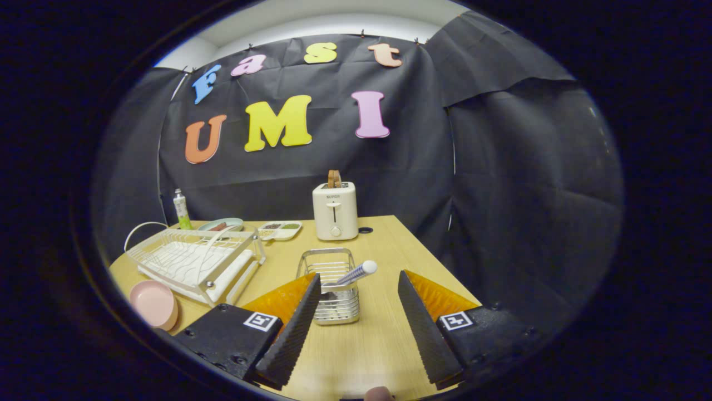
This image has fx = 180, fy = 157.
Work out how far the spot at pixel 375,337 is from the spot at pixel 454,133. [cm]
99.9cm.
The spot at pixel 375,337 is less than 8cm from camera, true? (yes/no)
No.
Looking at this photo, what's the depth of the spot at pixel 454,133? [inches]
30.9in.
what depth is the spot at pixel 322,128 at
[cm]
76.1cm.
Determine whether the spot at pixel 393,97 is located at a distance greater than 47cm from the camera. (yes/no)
Yes.
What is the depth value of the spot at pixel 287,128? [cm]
73.1cm.
